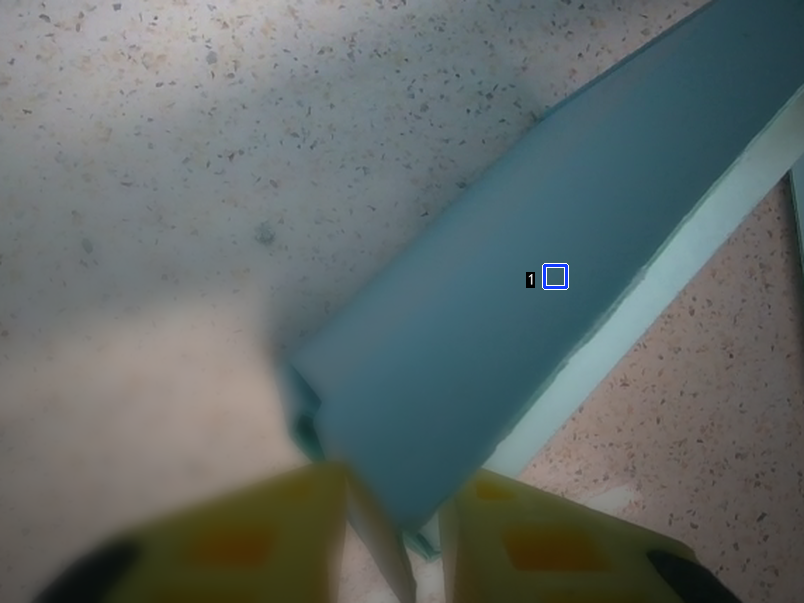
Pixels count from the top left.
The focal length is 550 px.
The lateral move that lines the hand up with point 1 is 0.028 metres to the right.
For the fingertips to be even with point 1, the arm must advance 0.018 metres.
